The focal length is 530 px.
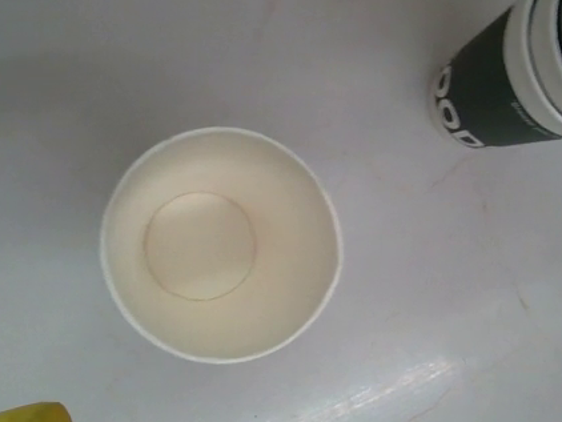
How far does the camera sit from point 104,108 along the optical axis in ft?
0.962

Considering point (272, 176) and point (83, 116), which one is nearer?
point (272, 176)

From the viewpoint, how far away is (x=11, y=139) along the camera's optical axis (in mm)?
281

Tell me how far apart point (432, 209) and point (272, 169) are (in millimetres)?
155

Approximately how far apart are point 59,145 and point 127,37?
70mm

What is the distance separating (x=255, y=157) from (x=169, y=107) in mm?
103

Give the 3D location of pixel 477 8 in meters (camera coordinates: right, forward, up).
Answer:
(0.136, 0.355, 0.140)

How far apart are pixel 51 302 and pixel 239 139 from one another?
14.9 cm

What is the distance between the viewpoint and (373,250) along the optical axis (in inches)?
12.81

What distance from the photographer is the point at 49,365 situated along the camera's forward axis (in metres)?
0.278

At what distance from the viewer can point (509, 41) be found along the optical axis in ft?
0.800

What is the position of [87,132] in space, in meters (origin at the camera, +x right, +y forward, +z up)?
(-0.103, 0.290, 0.042)

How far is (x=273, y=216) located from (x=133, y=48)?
125 millimetres

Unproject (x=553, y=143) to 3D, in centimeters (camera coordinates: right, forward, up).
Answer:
(19.7, 36.4, 4.9)

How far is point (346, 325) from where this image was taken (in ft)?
1.044

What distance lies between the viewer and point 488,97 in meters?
0.273

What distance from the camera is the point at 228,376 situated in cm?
29.9

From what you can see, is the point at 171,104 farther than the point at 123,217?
Yes

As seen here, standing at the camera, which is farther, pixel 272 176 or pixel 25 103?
pixel 25 103

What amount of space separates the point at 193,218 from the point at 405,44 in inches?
6.96

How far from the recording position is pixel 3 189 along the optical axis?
27.9 centimetres
